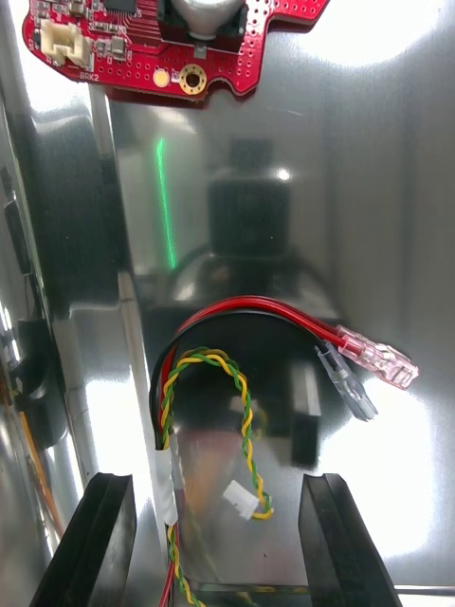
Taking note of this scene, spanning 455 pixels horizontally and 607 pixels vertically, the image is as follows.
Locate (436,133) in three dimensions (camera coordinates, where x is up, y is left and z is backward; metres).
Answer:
(0.040, -0.051, -0.087)

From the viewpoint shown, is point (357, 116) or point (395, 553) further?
point (395, 553)

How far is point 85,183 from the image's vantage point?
97mm

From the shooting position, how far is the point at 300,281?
99 millimetres

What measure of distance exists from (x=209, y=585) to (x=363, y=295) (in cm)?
11.4

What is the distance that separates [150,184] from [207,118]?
0.021 metres

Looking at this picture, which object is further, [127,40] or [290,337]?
[290,337]

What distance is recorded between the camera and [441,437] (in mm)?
109

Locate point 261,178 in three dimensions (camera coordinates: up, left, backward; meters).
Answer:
(0.031, -0.010, -0.093)

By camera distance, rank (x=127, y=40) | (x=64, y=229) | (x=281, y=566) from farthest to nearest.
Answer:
(x=281, y=566) > (x=64, y=229) > (x=127, y=40)

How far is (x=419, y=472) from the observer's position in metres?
0.112

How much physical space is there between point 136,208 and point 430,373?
0.092 meters

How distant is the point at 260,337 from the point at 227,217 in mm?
34

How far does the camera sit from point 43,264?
10.4cm

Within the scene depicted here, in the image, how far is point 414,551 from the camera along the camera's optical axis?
12.0 centimetres

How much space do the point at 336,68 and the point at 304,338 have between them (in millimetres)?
66

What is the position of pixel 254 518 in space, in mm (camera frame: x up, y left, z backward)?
(-70, -11, -121)

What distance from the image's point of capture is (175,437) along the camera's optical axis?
11.6cm

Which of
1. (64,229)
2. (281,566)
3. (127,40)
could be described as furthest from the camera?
(281,566)

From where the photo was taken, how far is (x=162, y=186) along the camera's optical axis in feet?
0.314

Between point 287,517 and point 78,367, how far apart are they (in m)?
0.082

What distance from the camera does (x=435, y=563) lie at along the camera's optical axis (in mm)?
120

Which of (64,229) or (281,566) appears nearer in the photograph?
(64,229)
